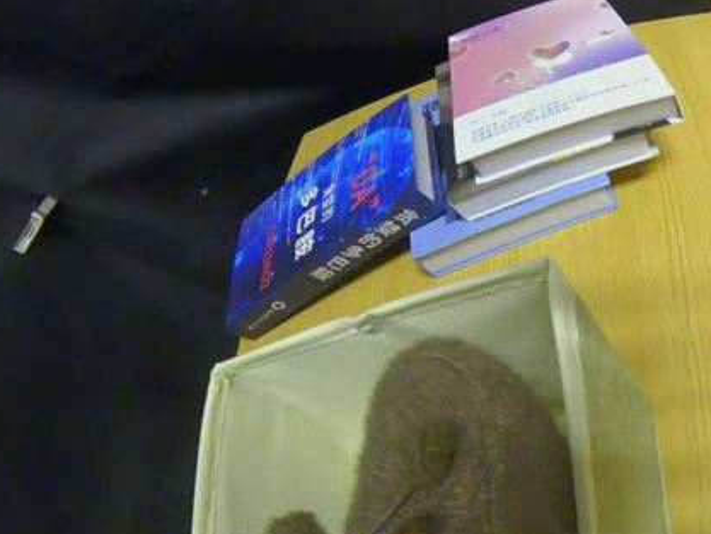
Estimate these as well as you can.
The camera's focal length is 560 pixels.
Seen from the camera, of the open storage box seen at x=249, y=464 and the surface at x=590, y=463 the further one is the open storage box seen at x=249, y=464.
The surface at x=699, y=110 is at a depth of 41.6 cm.
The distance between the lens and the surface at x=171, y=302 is 99.3 cm.
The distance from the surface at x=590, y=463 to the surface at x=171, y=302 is 94.2 cm.
